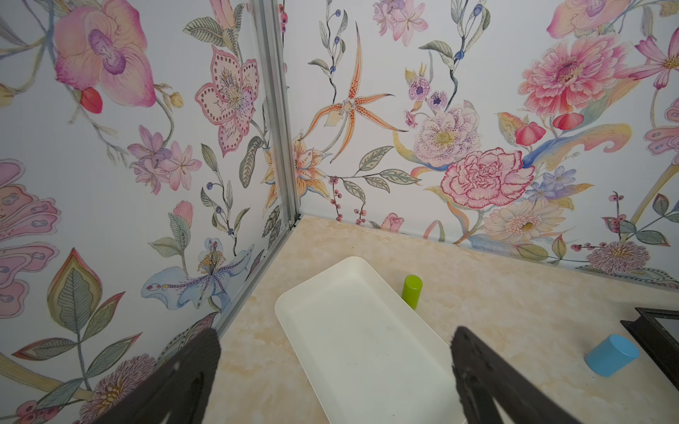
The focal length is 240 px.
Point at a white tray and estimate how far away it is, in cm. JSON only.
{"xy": [373, 357], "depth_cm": 36.7}
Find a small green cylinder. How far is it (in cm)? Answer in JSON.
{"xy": [413, 281], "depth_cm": 40.7}
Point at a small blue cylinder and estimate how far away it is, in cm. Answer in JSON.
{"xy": [616, 351], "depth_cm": 32.7}
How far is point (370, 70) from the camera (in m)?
0.451
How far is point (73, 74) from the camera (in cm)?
21.8
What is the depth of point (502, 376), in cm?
6.9
